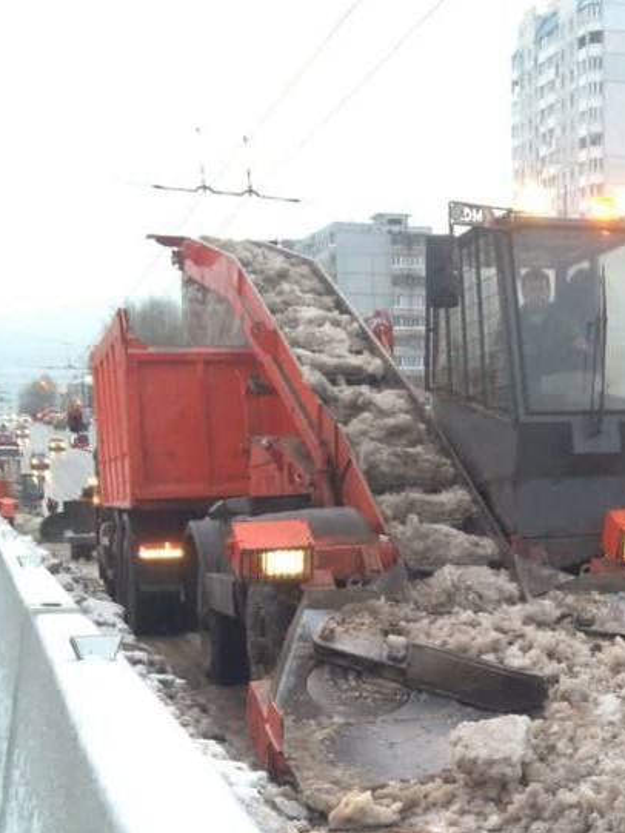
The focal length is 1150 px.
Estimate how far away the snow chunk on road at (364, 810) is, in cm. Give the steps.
Endpoints: (329, 812), (402, 807)
Actual size ≈ 28.7 cm
Size in the image = sqrt((402 - 329)^2 + (812 - 807)^2) = 73 px
Depth = focal length * actual size / size in the image = 1150 * 28.7 / 73 = 452.1 cm
